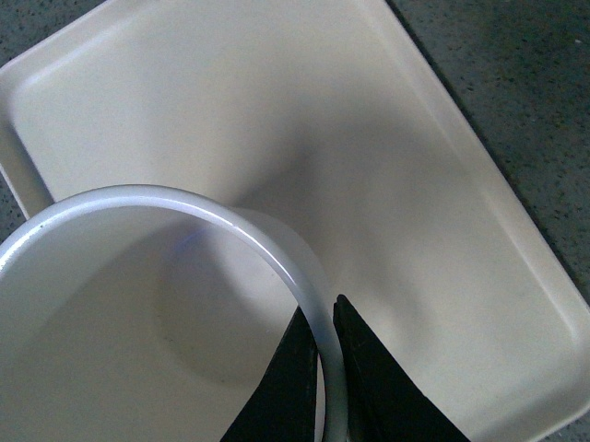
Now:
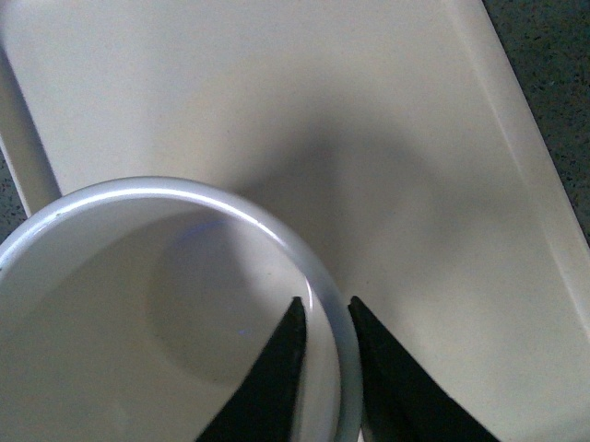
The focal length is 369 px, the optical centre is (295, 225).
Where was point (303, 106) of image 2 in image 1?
[269, 132]
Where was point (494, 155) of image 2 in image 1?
[442, 149]
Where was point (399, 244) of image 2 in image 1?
[370, 239]
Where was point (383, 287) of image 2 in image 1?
[361, 279]
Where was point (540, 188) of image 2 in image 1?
[487, 172]
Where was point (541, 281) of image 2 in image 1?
[502, 254]
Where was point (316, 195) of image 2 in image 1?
[291, 207]
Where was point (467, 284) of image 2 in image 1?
[436, 266]
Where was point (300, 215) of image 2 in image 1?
[280, 226]
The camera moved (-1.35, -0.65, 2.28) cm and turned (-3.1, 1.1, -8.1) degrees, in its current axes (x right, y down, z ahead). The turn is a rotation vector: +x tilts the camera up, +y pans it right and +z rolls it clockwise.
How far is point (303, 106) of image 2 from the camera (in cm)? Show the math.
Same point in image 1: (269, 132)
Lens distortion: small
Corrected for the turn = (269, 132) rotated by (3.1, -1.1, 8.1) degrees = (276, 107)
Parallax in x = 276 - 303 = -27 px
Pixels from centre = 276 - 295 = -19 px
Depth = (focal length · move right - pixels from centre · move ahead) / parallax = (369 · (-1.35) - (-19) · 2.28) / (-27) = (-498.15 - (-43.32)) / (-27) = -454.83 / (-27) = 16.8 cm
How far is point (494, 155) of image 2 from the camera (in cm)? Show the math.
Same point in image 1: (442, 149)
Lens distortion: small
Corrected for the turn = (442, 149) rotated by (3.1, -1.1, 8.1) degrees = (446, 150)
Parallax in x = 446 - 494 = -48 px
Pixels from centre = 446 - 295 = 151 px
Depth = (focal length · move right - pixels from centre · move ahead) / parallax = (369 · (-1.35) - 151 · 2.28) / (-48) = (-498.15 - 344.28) / (-48) = -842.43 / (-48) = 17.6 cm
